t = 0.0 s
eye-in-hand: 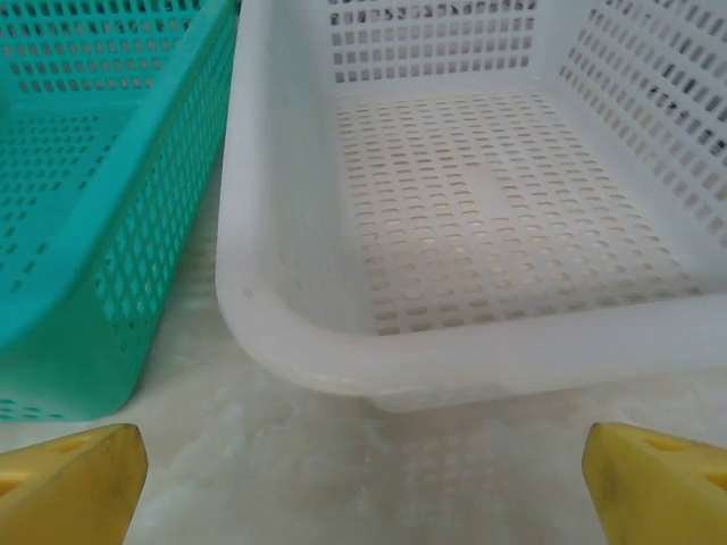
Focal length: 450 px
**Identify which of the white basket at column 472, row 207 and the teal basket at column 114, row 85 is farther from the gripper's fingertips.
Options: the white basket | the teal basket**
the teal basket

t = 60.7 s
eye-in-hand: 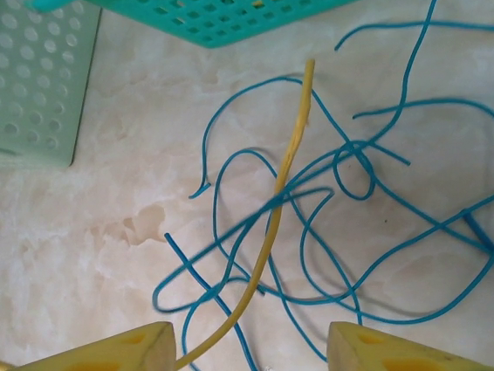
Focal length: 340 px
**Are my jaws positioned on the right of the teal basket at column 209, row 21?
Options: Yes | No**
Yes

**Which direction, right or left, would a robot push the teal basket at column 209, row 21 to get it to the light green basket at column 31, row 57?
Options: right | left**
left

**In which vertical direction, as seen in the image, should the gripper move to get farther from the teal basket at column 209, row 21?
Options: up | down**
down

